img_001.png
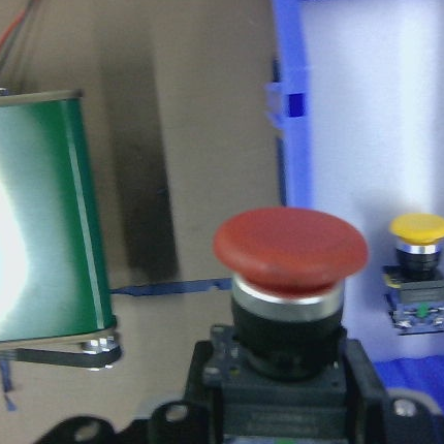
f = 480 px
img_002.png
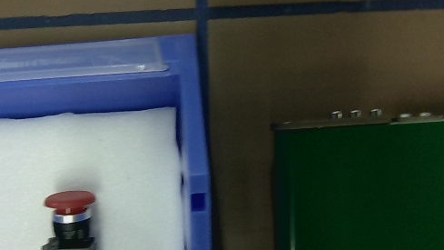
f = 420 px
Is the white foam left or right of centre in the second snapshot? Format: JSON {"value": "left"}
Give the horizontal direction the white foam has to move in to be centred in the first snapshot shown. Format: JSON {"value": "left"}
